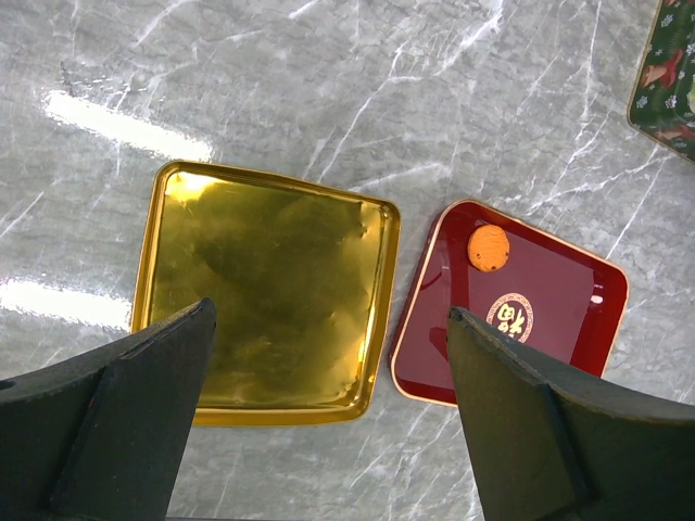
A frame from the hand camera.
To put the plain round orange cookie dead centre, is aiming the camera a bit more to the right the correct fix? Format: JSON
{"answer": "yes"}
Would packing the plain round orange cookie away shrink the tally of items left of the gripper in the camera's view? Format: JSON
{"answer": "no"}
Where, right or left, would the red tray at column 563, row 295 be in a left-right mirrored copy of the picture? Format: JSON
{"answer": "left"}
